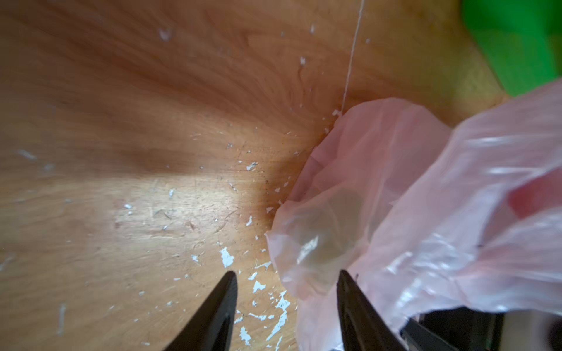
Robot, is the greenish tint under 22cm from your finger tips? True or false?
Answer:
False.
